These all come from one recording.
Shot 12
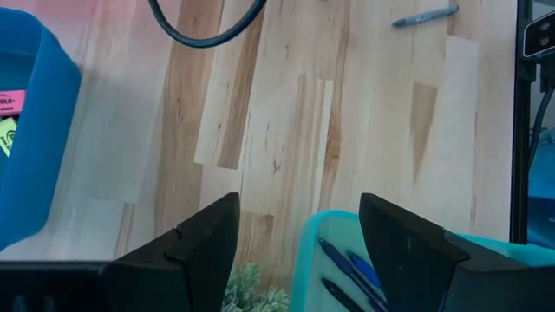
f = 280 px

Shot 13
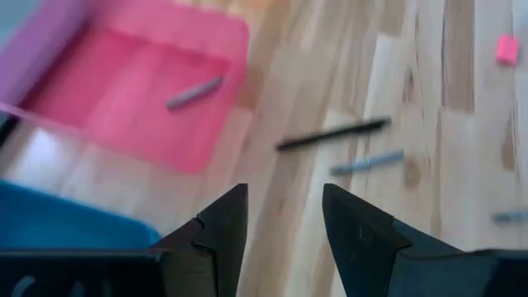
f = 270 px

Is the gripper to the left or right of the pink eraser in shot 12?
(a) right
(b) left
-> (a) right
